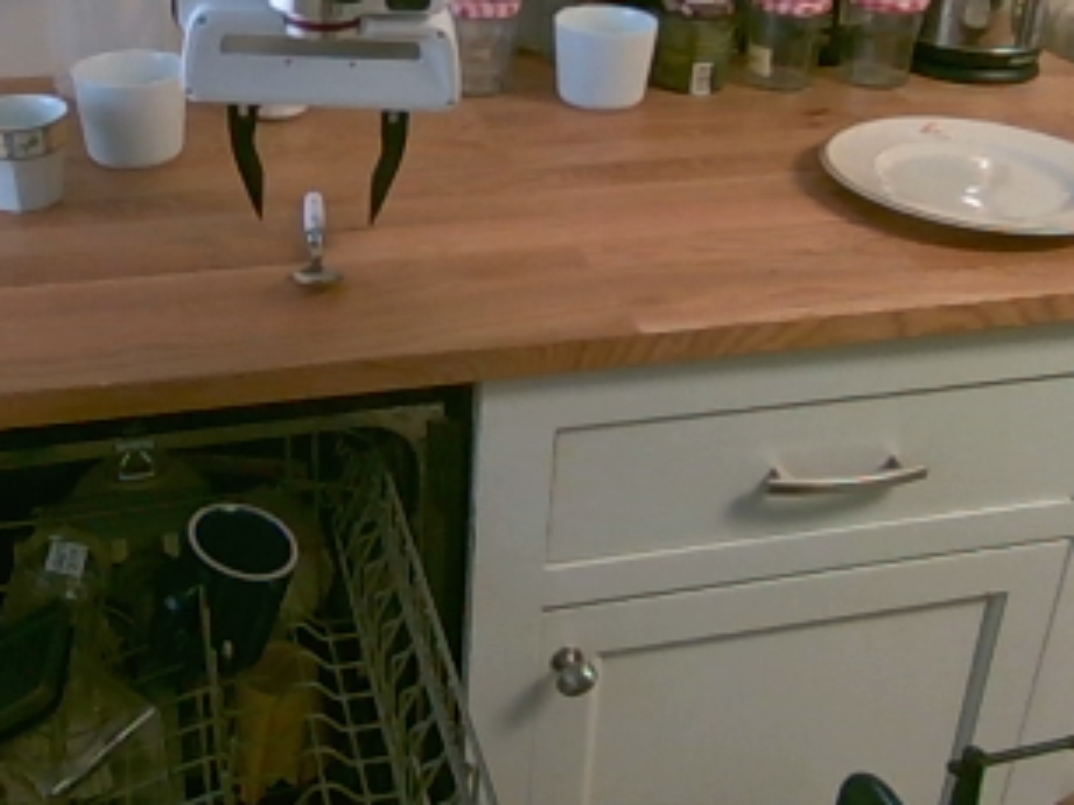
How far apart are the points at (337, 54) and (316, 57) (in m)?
0.01
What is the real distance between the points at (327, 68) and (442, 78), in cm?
8.2
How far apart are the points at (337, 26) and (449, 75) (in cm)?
8.7
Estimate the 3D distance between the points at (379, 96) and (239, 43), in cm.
10.6
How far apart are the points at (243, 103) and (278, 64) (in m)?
0.04
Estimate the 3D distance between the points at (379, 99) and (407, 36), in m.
0.05
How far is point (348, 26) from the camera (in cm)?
97.0
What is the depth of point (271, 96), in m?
1.00
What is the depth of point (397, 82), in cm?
99.6
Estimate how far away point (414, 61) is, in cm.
98.8
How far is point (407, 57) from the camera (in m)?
0.99
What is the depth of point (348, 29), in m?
0.97
